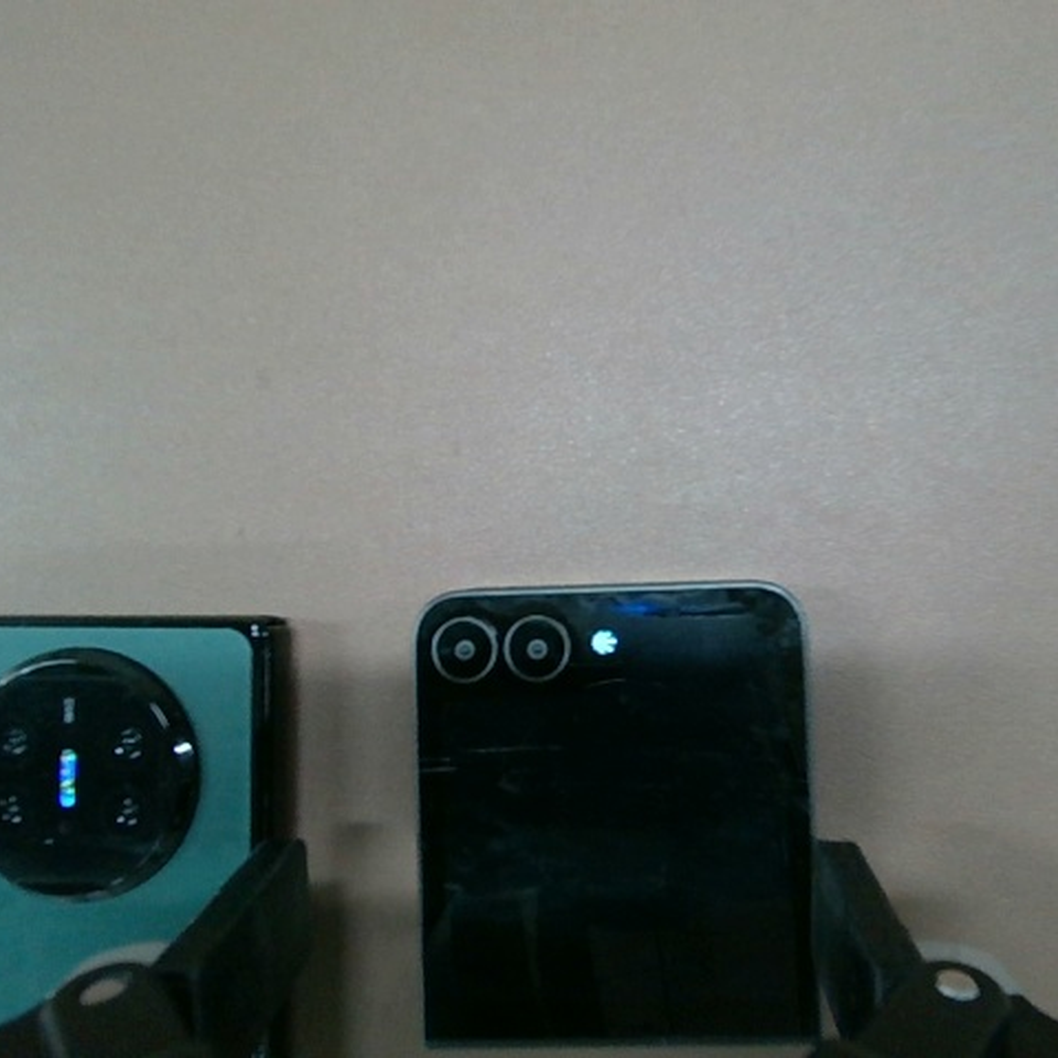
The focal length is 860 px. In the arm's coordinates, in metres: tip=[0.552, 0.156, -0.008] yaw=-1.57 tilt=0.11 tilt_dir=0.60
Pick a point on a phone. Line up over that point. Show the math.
Phone: pixel (616, 739)
Where the gripper would land: (561, 861)
Gap right in the image ≈ 0.012 m
Gap up in the image ≈ 0.026 m
Image right, in the arm's axes = (cos(yaw), sin(yaw)) = (cos(-1.57), sin(-1.57)) = (0.001, -1.000)
Image up, in the arm's axes = (-sin(yaw), cos(yaw)) = (1.000, 0.001)
Move = gap right × image right + gap up × image up = 0.012 × (0.001, -1.000) + 0.026 × (1.000, 0.001) = (0.026, -0.012) m
New position = tip + move = (0.552, 0.156) + (0.026, -0.012) = (0.578, 0.144) m
Length of the move = √(0.026² + (-0.012)²) = 0.029 m
Already lined up (within 0.02 m)? 0.029 ≥ 0.02, so no
